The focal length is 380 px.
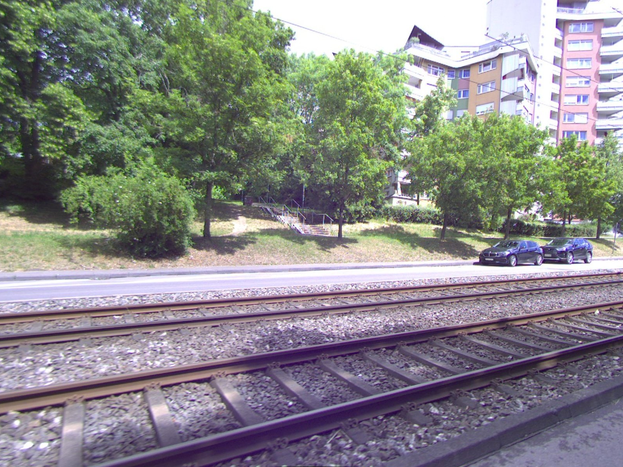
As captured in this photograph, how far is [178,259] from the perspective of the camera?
603 inches

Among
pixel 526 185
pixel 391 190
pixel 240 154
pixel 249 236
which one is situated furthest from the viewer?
pixel 391 190

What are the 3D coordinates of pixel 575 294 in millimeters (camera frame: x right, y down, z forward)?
(7119, 1585, 10231)

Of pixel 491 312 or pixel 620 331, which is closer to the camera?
pixel 620 331

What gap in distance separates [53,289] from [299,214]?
24721mm

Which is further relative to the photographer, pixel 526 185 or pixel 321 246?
pixel 526 185

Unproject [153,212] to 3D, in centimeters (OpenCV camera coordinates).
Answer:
(-582, -76, 1426)

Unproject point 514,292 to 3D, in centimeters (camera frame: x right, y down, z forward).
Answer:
(557, 156, 1041)

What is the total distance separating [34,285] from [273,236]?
11.4 metres

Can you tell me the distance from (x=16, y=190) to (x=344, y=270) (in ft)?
66.1

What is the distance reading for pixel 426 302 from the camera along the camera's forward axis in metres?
8.56

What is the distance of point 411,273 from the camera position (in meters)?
14.0

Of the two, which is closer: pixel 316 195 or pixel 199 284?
pixel 199 284

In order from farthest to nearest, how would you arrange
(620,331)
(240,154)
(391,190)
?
(391,190) > (240,154) > (620,331)

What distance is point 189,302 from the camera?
7.51m

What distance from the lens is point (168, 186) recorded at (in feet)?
46.3

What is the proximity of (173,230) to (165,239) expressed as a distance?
841 millimetres

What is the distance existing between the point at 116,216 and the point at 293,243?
27.3 feet

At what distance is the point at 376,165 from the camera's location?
19882mm

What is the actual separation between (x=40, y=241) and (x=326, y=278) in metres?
10.9

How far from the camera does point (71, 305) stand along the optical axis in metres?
7.04

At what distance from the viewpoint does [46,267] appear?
12932mm

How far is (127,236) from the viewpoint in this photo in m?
14.9
